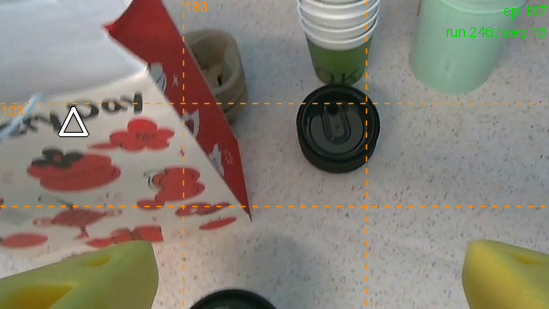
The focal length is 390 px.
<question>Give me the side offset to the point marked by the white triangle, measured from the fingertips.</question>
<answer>For the point marked by the white triangle: 5.4 inches to the left.</answer>
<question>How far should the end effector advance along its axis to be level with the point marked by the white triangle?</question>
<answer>Still 5.3 inches.</answer>
